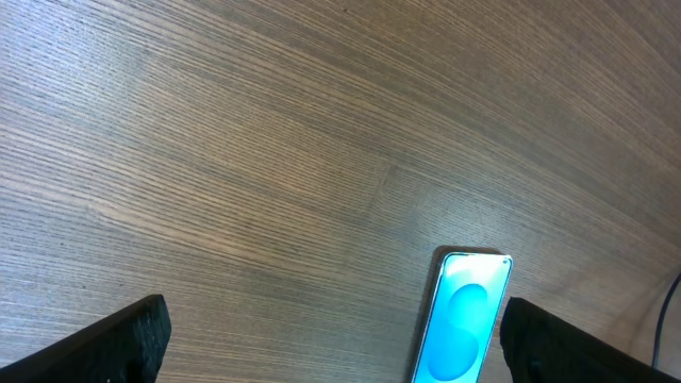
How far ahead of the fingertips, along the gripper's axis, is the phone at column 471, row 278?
15.5 centimetres

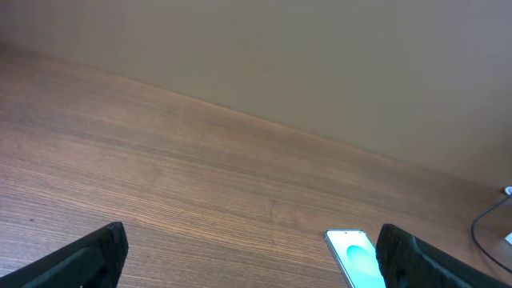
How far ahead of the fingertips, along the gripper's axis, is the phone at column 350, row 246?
18.2 centimetres

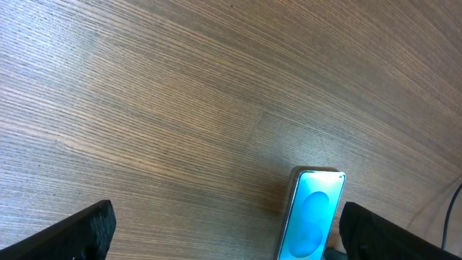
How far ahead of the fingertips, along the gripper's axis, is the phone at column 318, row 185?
15.9 centimetres

